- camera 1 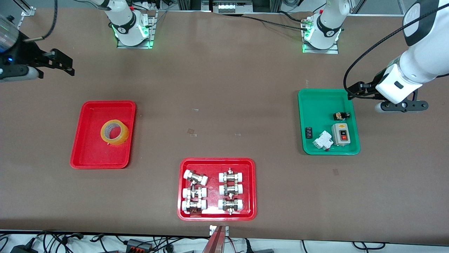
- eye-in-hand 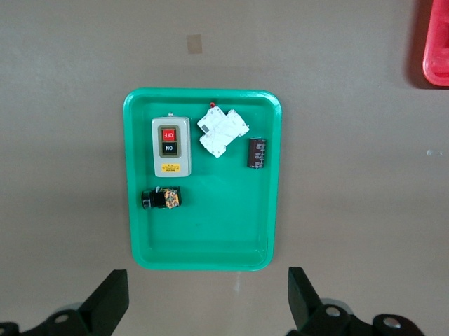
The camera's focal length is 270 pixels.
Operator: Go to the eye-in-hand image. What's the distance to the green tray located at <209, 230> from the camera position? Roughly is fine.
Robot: approx. 0.53 m
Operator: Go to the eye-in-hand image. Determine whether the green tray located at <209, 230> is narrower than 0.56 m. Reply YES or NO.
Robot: YES
